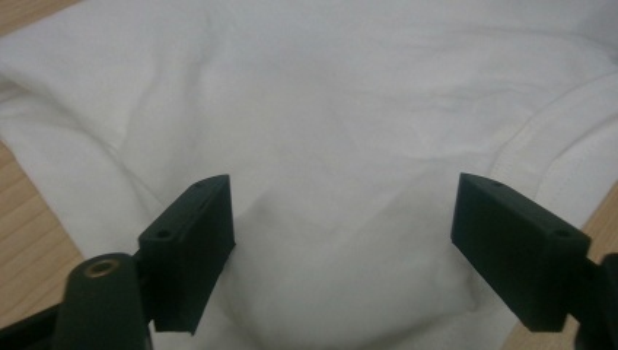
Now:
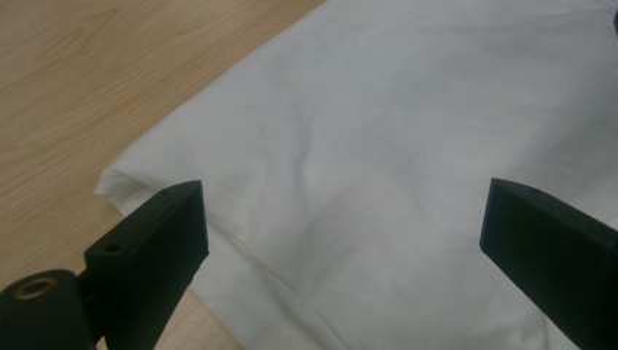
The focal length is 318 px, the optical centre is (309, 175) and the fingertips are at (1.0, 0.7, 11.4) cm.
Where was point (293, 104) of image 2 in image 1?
[205, 10]
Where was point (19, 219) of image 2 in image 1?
out of view
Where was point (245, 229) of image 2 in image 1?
[122, 135]
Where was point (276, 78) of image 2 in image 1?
out of view
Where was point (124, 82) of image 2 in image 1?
out of view
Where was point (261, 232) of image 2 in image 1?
[138, 136]
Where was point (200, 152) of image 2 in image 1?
[81, 47]
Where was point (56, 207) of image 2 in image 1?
out of view
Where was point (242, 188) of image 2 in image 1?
[127, 92]
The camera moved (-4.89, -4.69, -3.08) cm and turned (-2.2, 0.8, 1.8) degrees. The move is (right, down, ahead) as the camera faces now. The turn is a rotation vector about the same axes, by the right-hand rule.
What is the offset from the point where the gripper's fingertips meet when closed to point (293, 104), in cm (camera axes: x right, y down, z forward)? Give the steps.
Match in image 1: (205, 10)
Lens distortion: small
Corrected for the turn = (205, 10) rotated by (2.2, -0.8, -1.8) degrees = (192, -3)
Disparity in y = -3 - 104 = -107 px
Pixels from centre = -3 - 175 = -178 px
Depth = (focal length * move down - pixels from centre * move ahead) / disparity = (318 * (-4.69) - (-178) * (-3.08)) / (-107) = (-1491.42 - 548.24) / (-107) = -2039.66 / (-107) = 19.1 cm
Right of the camera = (x - centre x) * depth / focal length = (293 - 309) * 19.1 / 318 = -1.0 cm
Down from the camera = (y - centre y) * depth / focal length = (104 - 175) * 19.1 / 318 = -4.3 cm
From the fingertips = (right, down, depth) - fingertips = (-1.0, -4.3, 19.1) - (1.0, 0.7, 11.4) = (-2.0, -5.0, 7.7) cm
Between the fingers? no
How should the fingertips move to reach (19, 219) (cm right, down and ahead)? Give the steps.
Match in image 1: out of view, so can't triangulate
Depth ≈ 16.2 cm
Right of the camera ≈ -15.0 cm
Down from the camera ≈ 2.3 cm
From the fingertips = (right, down, depth) - fingertips = (-15.0, 2.3, 16.2) - (1.0, 0.7, 11.4) = (-16.0, 1.6, 4.8) cm
Between the fingers? no
